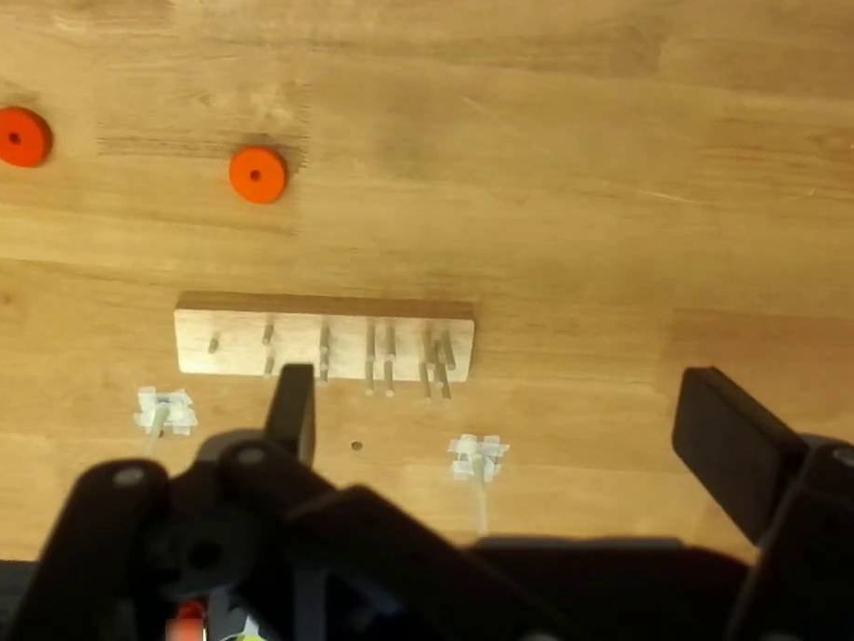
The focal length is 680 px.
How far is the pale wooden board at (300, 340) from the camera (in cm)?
49.2
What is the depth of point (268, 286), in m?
0.49
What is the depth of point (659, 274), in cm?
48.9
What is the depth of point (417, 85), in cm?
42.6
